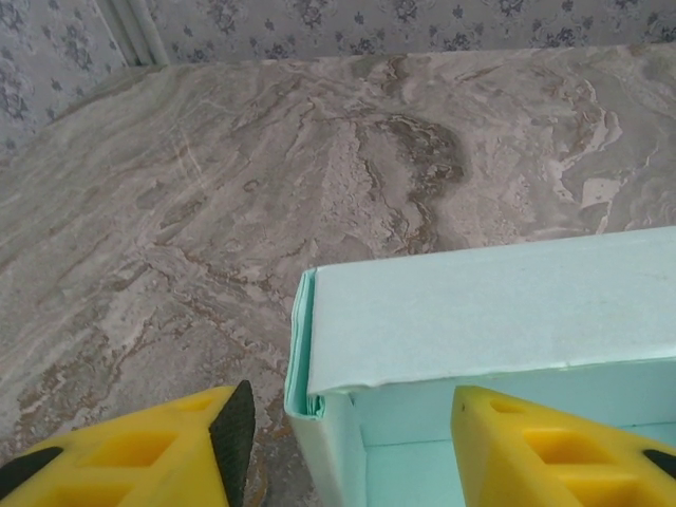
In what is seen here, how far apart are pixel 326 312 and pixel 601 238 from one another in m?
0.069

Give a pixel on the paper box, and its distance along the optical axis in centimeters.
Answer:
[486, 306], 8.7 centimeters

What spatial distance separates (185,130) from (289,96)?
0.341ft

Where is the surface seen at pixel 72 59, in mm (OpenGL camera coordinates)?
(-313, 225, -474)

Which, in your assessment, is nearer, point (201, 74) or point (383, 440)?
point (383, 440)

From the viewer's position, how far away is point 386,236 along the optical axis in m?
0.255

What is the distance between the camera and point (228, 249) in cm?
26.3

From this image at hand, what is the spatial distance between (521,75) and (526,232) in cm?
20.9

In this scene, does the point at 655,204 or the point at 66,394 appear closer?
the point at 66,394

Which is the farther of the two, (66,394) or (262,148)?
(262,148)

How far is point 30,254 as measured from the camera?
28.5 cm

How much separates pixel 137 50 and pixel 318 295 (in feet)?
1.971

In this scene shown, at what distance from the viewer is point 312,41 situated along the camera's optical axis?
52.8 centimetres

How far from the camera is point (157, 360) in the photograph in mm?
212

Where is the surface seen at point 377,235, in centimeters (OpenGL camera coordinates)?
(2.1, 1.2, -25.7)

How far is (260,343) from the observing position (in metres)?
0.212

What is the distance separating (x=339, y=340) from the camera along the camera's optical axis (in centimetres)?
8.5

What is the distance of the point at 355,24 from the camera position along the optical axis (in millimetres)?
502
